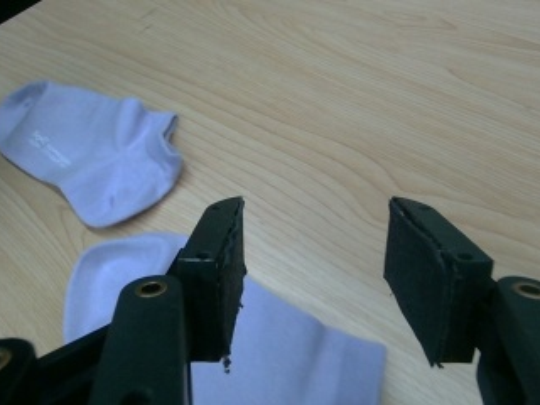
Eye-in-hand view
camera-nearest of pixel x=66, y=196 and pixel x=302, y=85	pixel x=66, y=196
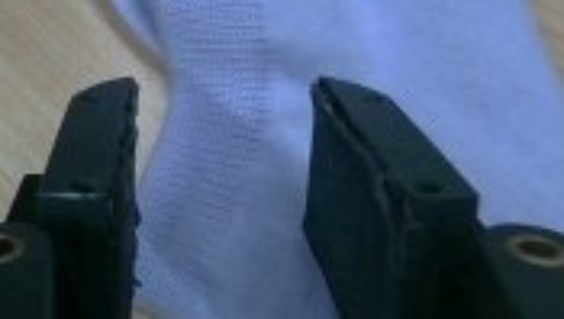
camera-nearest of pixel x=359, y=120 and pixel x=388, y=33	pixel x=359, y=120
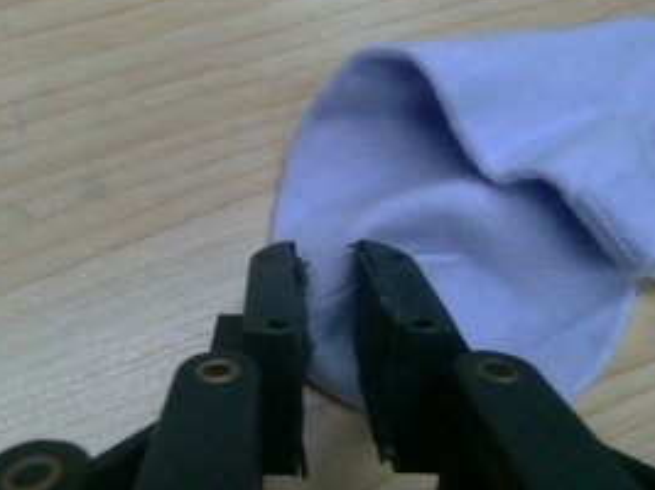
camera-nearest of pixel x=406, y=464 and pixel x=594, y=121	pixel x=406, y=464
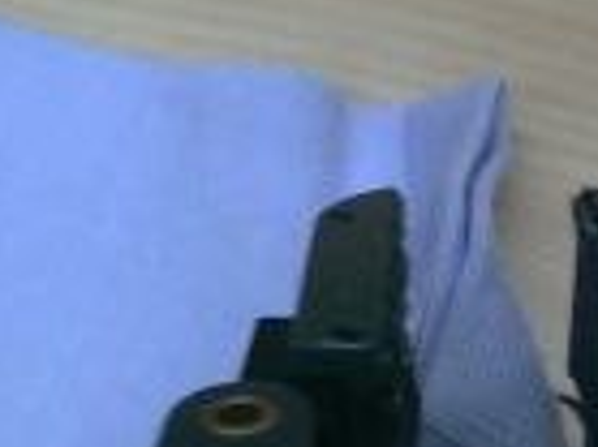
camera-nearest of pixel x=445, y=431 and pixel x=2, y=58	pixel x=445, y=431
